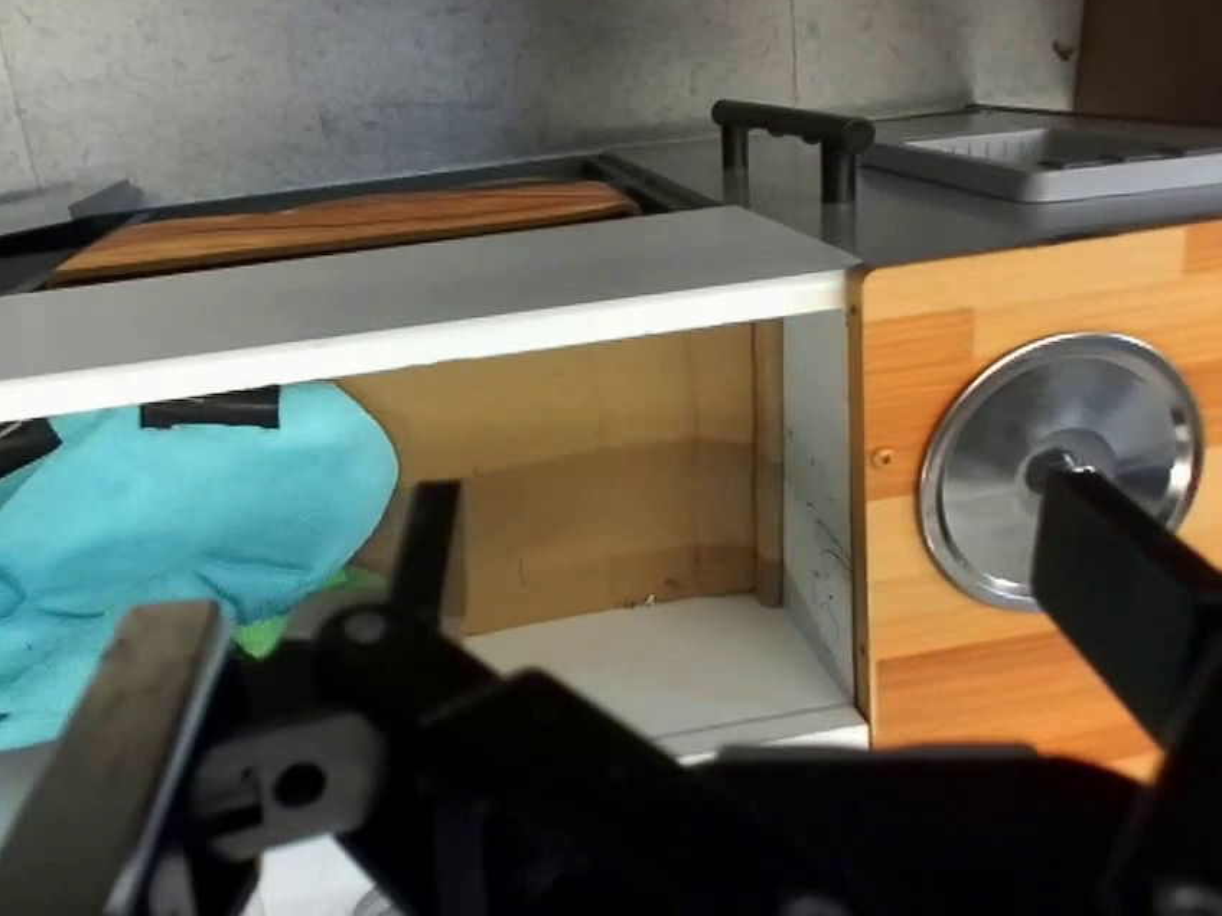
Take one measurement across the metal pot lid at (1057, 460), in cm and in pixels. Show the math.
Actual size ≈ 9.9 cm
Edge pixels: (924, 538), (1187, 385)
Size in the image = √((1187 − 924)² + (538 − 385)²) = 304 px
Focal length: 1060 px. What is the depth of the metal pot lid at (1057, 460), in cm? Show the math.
Depth = focal length × actual size ÷ size in the image = 1060 × 9.9 ÷ 304 = 34.5 cm
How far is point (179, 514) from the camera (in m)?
0.376
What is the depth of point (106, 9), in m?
0.862
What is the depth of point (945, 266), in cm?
32.9
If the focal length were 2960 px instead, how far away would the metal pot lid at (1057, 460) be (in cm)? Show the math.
Depth = focal length × actual size ÷ size in the image = 2960 × 9.9 ÷ 304 = 96.4 cm
